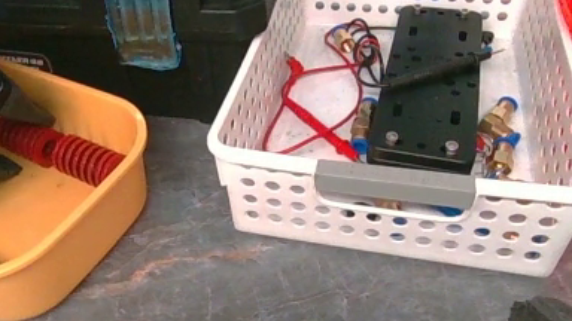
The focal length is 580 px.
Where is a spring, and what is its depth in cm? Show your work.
Pixel: (60, 155)
Opposite edges: (48, 167), (62, 133)
Span in pixels = √((62 − 48)² + (167 − 133)²) = 37 px
Real span ≈ 2.8 cm
Distance = focal length × real span ÷ span in pixels = 580 × 2.8 ÷ 37 = 43.9 cm
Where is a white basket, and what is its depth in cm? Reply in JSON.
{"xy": [417, 199], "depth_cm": 29.1}
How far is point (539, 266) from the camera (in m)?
0.322
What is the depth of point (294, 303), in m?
0.336
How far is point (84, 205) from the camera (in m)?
0.321
